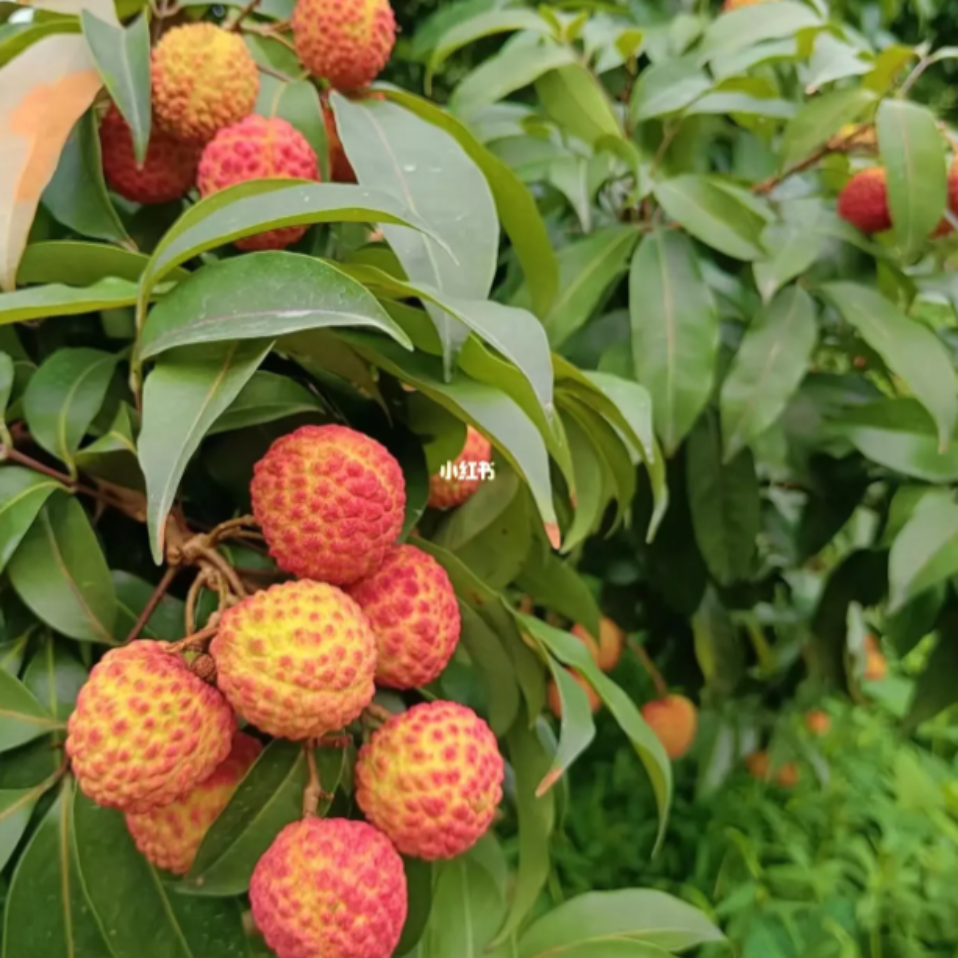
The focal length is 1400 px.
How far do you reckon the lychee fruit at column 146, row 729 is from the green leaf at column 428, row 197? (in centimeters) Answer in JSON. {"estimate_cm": 14.7}
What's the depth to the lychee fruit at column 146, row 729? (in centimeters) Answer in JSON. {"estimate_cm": 29.5}
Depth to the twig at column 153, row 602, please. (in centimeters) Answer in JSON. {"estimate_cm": 32.9}
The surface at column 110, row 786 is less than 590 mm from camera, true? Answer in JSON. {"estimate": true}
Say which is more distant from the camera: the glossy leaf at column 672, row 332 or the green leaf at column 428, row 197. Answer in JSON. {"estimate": "glossy leaf"}
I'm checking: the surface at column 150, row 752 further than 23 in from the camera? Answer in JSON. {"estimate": false}
